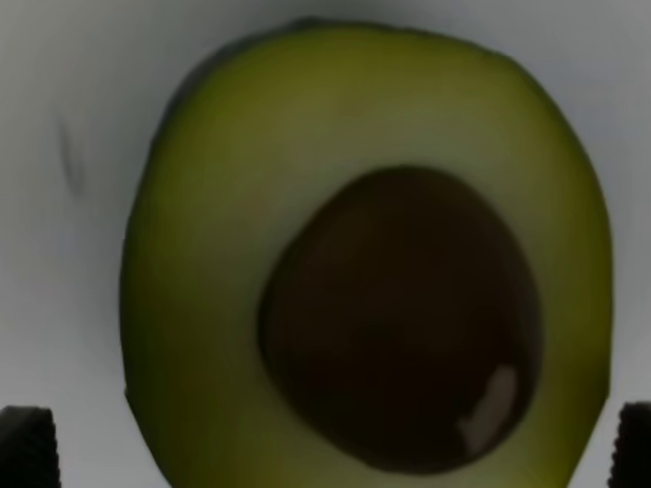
The scene depth at the point at (302,205) is 4.2 inches.
The point at (362,362) has a depth from the camera of 4.2 inches.
The point at (362,0) appears at a camera distance of 5.5 inches.
